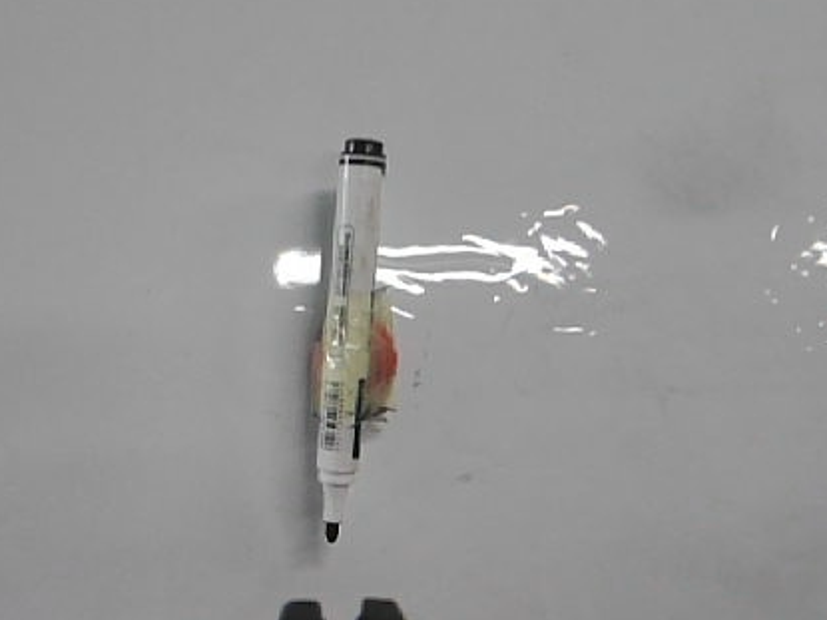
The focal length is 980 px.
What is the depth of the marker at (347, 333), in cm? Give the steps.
True size ≈ 13.6 cm
Endpoints: (331, 541), (362, 139)
Size in pixels = √((362 − 331)² + (541 − 139)²) = 403 px
Distance = focal length × true size ÷ size in pixels = 980 × 13.6 ÷ 403 = 33.1 cm
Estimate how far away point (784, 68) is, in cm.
36.0
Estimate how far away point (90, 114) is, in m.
0.333
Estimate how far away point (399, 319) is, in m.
0.351
